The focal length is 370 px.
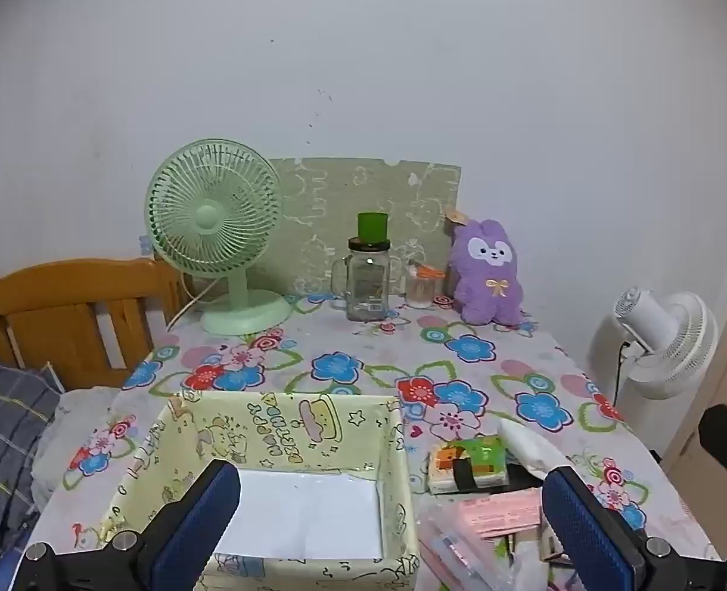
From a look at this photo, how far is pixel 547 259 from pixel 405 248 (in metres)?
0.332

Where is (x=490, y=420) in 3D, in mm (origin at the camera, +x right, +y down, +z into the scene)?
(151, 145, 396)

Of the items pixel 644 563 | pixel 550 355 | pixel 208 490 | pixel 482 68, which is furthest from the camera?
pixel 482 68

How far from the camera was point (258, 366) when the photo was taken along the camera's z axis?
1.652ft

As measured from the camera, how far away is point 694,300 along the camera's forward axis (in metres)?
0.600

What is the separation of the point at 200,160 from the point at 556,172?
2.256 feet

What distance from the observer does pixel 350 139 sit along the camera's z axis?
671mm

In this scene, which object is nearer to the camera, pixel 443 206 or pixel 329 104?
pixel 329 104

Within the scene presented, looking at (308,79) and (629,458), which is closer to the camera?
(629,458)

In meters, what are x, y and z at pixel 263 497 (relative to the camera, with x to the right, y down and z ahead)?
(-0.093, 0.175, 0.281)

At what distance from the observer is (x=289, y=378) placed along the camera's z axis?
1.563 ft

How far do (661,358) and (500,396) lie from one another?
52.6 cm

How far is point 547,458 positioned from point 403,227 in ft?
1.808

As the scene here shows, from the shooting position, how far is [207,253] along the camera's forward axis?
0.505 meters

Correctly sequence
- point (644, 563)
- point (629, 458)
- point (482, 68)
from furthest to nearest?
point (482, 68), point (629, 458), point (644, 563)

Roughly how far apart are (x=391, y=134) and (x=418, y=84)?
11.9cm

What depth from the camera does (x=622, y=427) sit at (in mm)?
371

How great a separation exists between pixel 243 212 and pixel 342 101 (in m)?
0.321

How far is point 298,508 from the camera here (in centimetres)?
27.1

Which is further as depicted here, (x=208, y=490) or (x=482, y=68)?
(x=482, y=68)

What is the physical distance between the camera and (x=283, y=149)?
2.197 feet

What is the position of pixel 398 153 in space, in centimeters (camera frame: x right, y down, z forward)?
(6.4, -28.1, 68.3)

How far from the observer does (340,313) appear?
68.3 cm
